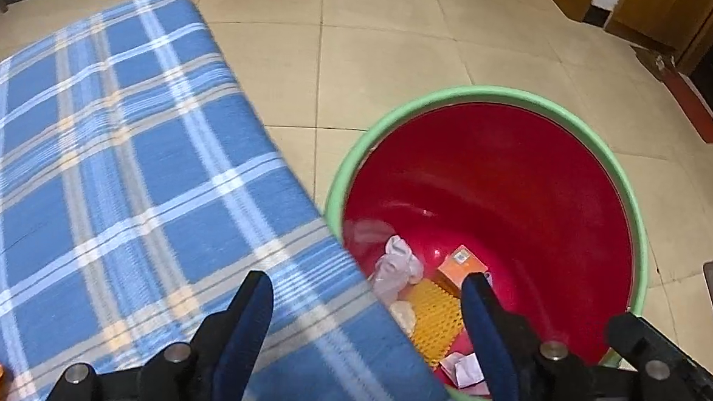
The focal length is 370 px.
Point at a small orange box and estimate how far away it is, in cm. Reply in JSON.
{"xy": [461, 261], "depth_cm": 42.0}
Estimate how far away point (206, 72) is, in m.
0.228
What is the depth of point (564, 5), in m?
1.762
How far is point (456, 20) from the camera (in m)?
1.415
